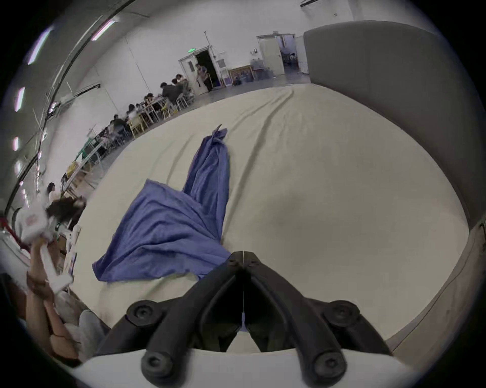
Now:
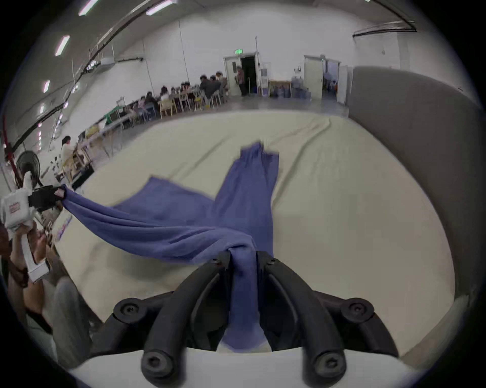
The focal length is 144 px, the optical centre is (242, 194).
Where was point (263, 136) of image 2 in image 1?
[227, 121]
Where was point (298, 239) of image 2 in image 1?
[277, 200]
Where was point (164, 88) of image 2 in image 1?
[131, 105]
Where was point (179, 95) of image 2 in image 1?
[145, 109]
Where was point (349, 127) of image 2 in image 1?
[313, 91]
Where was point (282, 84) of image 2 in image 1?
[243, 70]
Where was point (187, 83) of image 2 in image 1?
[150, 95]
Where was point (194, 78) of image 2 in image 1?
[155, 88]
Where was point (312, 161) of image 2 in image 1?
[279, 129]
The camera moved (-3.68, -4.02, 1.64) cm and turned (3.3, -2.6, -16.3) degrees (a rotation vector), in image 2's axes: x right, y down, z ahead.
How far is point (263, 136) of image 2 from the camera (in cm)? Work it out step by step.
Match in image 1: (227, 121)
Lens distortion: too large to triangulate
Estimated depth ≈ 63.6 cm
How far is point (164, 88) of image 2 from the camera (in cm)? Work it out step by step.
Match in image 1: (131, 105)
Lens distortion: too large to triangulate
Estimated depth ≈ 374.3 cm
